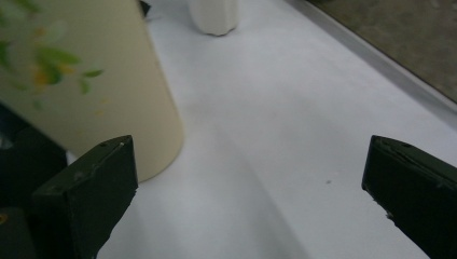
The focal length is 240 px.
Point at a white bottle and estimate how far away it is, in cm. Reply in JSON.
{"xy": [213, 13], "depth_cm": 25.1}
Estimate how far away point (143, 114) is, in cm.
13.4
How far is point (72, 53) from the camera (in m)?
0.087
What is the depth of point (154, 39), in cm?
27.8
